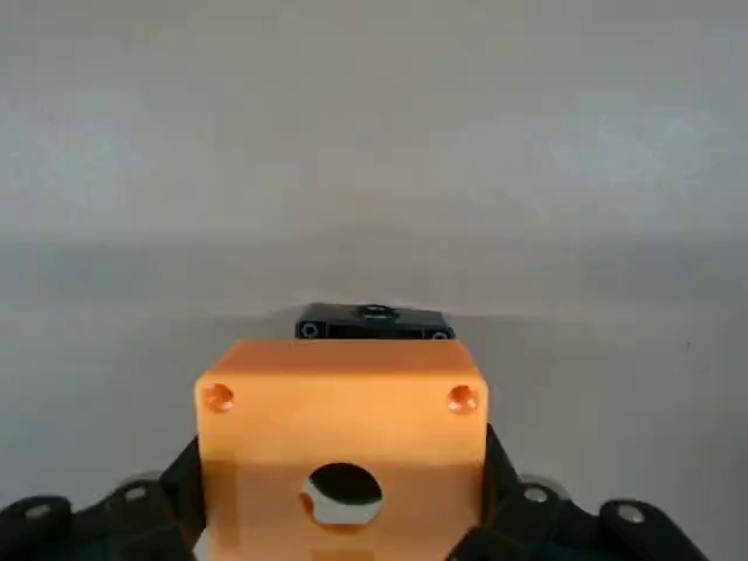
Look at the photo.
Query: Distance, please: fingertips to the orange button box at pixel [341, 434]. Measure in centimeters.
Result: ~4.1cm
